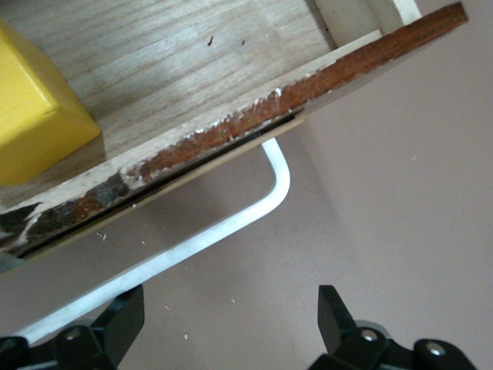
To bring the tool in line with the yellow block at (x=45, y=122), nudge it left.
On the wrist cam picture, the yellow block at (x=45, y=122) is away from where the fingers aim, vertically, by 9 centimeters up.
